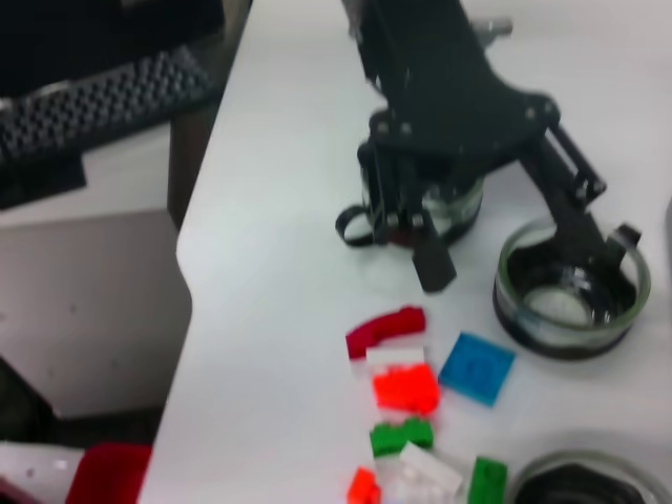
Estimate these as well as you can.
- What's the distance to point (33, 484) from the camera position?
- around 85.0 cm
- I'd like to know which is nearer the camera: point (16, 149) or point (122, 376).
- point (16, 149)
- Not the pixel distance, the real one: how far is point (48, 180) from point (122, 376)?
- around 39.1 cm
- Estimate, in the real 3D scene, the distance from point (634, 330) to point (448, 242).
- around 11.6 cm
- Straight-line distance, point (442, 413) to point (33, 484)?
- around 72.3 cm
